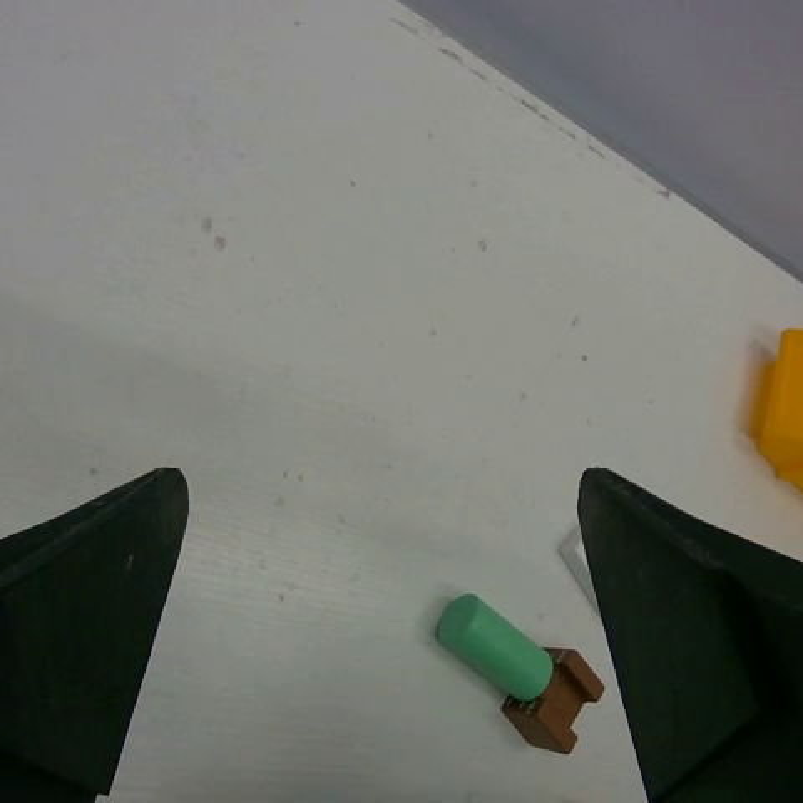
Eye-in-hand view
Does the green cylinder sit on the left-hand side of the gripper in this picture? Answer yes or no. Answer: No
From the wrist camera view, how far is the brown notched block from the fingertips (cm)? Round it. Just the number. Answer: 24
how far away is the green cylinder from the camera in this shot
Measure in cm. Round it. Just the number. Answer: 32
